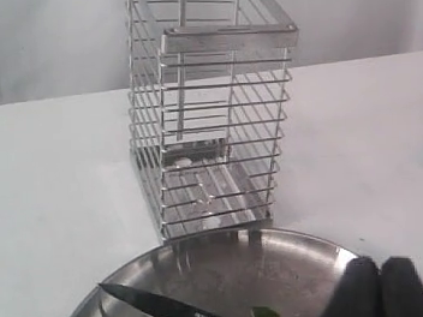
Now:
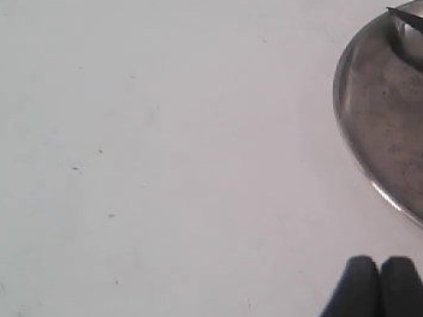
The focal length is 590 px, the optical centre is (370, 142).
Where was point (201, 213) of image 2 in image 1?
out of view
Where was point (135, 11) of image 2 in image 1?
out of view
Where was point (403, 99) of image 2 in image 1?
out of view
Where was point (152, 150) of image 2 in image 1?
out of view
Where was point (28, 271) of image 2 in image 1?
out of view
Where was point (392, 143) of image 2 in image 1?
out of view
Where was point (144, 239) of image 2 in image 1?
out of view
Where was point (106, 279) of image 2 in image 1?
out of view
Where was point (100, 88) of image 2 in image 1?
out of view
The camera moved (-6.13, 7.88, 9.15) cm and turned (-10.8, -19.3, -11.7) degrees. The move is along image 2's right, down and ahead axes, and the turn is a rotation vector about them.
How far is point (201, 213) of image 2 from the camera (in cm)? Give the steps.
In image 1: out of view, so can't triangulate
Estimated depth ≈ 28.5 cm
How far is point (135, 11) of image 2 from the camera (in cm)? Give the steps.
In image 1: out of view, so can't triangulate
Estimated depth ≈ 40.4 cm
